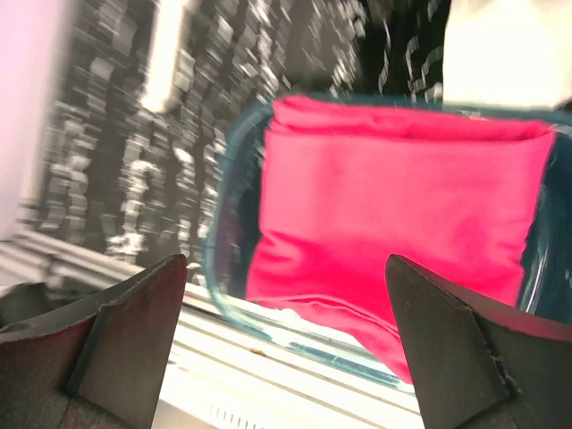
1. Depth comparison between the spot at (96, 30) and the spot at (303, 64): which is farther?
The spot at (96, 30)
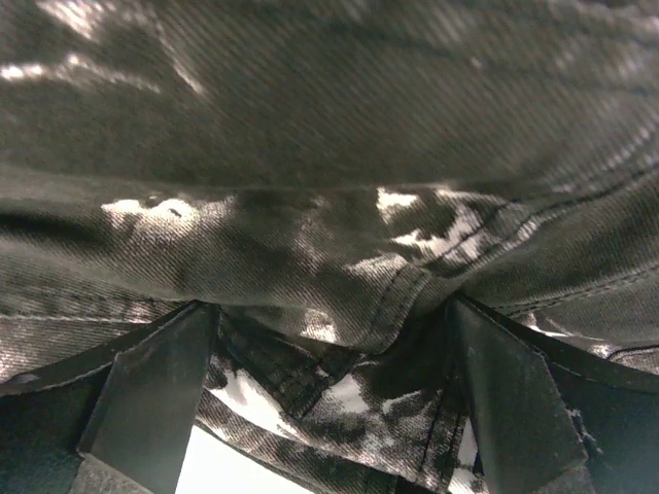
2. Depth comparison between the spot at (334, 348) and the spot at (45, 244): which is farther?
The spot at (334, 348)
